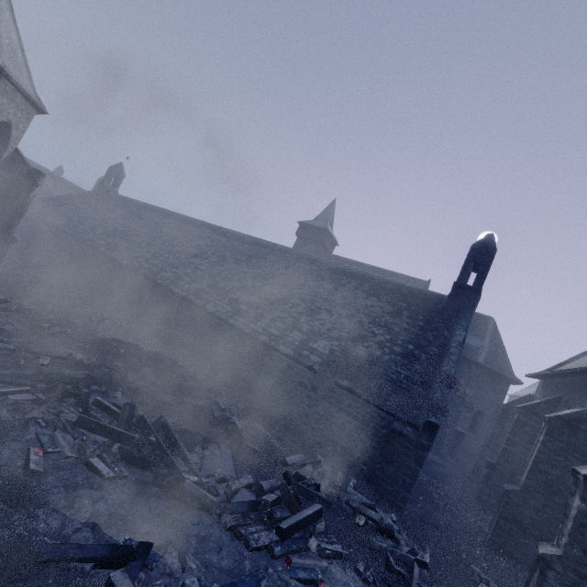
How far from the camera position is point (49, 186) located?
43156 millimetres

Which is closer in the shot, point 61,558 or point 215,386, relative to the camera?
point 61,558

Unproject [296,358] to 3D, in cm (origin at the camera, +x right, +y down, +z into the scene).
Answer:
(13, 271, 1228)

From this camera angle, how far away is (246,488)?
6812 millimetres

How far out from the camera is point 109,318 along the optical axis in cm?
1412

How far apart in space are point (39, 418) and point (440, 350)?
13.4 metres

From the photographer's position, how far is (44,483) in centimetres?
496

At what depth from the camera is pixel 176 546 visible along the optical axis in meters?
4.93

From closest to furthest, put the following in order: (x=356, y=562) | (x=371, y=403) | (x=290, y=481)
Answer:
(x=356, y=562) < (x=290, y=481) < (x=371, y=403)

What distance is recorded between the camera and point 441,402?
10.2 meters

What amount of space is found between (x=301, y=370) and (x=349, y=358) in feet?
6.89

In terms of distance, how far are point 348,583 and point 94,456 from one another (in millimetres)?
5679

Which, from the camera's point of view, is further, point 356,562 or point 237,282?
point 237,282

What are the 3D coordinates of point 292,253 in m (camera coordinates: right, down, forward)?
(-0.10, -2.95, 21.73)

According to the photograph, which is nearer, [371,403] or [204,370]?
[371,403]

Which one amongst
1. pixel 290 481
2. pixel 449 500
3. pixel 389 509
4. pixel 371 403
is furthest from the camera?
pixel 449 500

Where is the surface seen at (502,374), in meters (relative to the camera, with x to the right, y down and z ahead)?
(16.14, 6.28, 22.70)

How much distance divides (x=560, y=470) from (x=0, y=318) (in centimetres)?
1845

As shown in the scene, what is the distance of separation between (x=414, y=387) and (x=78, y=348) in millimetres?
11797

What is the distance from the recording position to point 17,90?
10.4 metres

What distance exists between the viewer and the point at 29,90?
1119cm

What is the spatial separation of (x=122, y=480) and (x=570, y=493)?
9.63 metres

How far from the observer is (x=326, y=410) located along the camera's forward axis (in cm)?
1129
